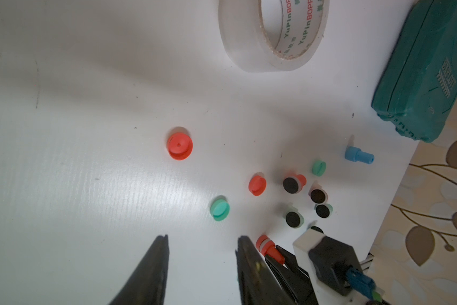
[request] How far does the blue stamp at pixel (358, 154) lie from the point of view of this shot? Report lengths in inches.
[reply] About 13.1 inches.
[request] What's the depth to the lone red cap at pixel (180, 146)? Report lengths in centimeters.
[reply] About 18.7 centimeters.
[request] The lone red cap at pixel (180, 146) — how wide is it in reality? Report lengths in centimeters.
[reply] About 2.7 centimeters.
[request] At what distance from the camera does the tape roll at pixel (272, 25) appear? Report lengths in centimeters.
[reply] About 20.1 centimeters.
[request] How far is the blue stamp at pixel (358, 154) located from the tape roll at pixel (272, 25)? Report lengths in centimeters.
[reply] About 28.8 centimeters.
